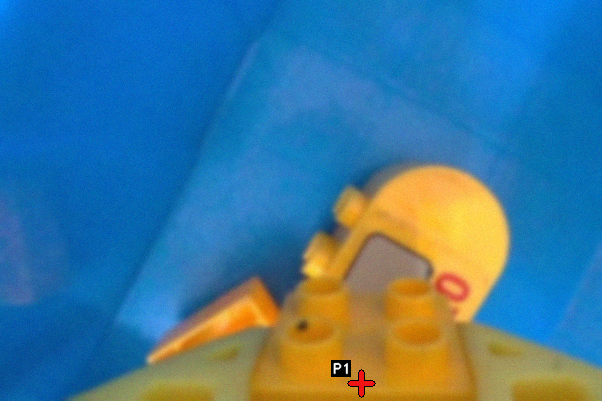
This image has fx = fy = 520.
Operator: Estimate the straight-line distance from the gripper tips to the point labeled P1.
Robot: Approximately 2.5cm
